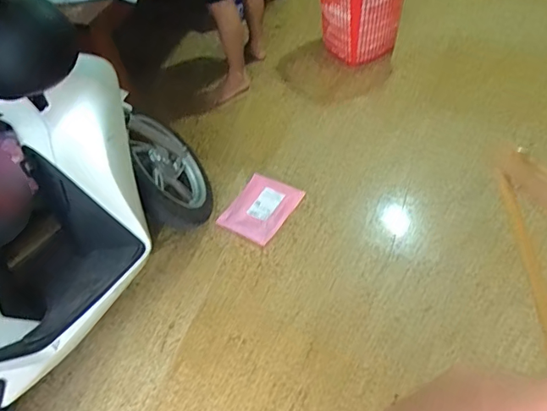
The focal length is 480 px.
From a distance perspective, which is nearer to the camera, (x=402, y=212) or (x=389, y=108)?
(x=402, y=212)

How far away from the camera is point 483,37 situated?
7.993ft

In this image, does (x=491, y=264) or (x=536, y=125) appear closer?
(x=491, y=264)

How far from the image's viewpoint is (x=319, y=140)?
217.2cm

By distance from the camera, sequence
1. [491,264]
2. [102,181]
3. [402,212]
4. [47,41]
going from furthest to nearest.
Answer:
1. [402,212]
2. [491,264]
3. [102,181]
4. [47,41]

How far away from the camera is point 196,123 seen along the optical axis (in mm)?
2305

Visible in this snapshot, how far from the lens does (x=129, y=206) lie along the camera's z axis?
150.4 centimetres

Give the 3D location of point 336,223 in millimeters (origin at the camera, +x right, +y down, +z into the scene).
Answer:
(247, 71, 1888)

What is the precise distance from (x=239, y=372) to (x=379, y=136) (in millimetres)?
1186

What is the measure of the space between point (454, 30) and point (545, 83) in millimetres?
542

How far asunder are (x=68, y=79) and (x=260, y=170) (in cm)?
102.9

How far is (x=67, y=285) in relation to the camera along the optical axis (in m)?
1.511

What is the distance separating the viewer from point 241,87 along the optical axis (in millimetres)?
2380

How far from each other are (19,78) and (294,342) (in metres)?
1.124

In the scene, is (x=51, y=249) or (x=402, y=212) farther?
(x=402, y=212)

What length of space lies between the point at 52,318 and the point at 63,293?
0.426 ft

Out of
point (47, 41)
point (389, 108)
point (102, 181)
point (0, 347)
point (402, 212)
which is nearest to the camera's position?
point (47, 41)

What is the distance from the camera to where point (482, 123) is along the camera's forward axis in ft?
6.800

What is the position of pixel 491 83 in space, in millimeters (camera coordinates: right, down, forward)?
(1010, -567, 2232)

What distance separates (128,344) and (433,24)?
84.23 inches

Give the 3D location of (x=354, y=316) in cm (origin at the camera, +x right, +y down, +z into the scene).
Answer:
(27.4, 37.8, 163.5)

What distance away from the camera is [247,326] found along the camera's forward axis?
5.477 feet

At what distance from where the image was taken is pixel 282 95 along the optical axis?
236.6cm
